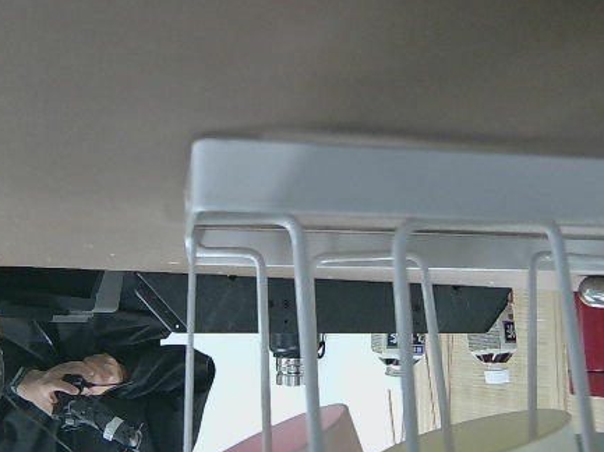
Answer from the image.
From the viewpoint of this shot, is point x=169, y=179 under 0.1 m away? no
Range to point x=285, y=131, in m? 0.125 m
Depth of point x=122, y=169 minus depth of point x=567, y=56, in m? 0.068 m
distance from camera to point x=102, y=391, in m? 1.359 m
the depth at point x=120, y=172, in m? 0.159 m
